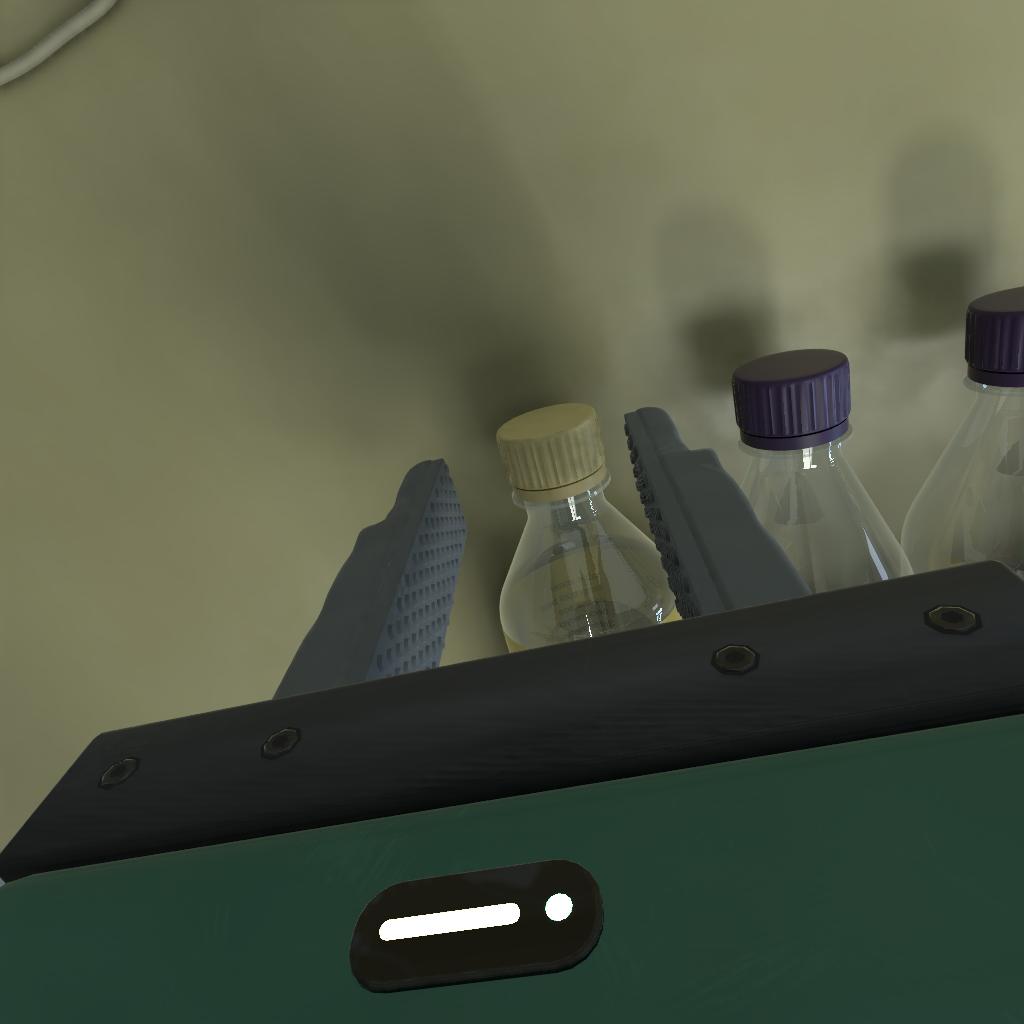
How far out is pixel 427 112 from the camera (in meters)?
0.193

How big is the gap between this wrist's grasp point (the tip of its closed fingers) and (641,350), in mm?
65

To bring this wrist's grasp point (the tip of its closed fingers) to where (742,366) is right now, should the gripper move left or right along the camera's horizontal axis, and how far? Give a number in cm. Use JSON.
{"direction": "right", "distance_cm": 6.0}

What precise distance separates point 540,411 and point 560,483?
1.19 inches

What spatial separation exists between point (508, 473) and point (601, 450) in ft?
0.094

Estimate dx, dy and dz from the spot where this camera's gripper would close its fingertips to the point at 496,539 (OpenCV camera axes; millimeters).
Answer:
(-14, 21, 66)

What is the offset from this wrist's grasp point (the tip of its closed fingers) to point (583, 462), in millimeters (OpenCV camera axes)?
(12, -4, 4)

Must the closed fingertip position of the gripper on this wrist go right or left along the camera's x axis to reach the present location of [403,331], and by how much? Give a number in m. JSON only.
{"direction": "left", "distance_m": 0.045}

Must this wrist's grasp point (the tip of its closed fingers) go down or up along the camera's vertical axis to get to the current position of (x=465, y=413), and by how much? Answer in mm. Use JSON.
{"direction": "up", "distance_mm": 24}

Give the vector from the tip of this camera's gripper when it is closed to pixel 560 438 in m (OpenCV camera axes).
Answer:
(0.005, -0.010, -0.001)

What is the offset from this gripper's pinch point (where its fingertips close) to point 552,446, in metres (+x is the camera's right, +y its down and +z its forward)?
(0.003, -0.008, 0.000)

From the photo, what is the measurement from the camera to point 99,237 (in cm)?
21.1

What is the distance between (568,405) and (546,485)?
3.1cm

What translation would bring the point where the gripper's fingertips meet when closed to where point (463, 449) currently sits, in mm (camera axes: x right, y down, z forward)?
(-26, -12, 51)

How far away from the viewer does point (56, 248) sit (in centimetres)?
21.3

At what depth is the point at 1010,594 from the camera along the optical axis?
6.4 cm

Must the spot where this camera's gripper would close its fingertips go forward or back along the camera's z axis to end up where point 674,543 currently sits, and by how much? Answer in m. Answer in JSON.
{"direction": "back", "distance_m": 0.074}

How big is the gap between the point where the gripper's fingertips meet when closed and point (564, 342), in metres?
0.058

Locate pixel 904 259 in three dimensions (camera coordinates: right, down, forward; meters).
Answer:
(0.122, -0.079, 0.204)

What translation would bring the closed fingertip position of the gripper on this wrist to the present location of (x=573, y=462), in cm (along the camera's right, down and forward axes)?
(0.9, -0.4, 0.3)
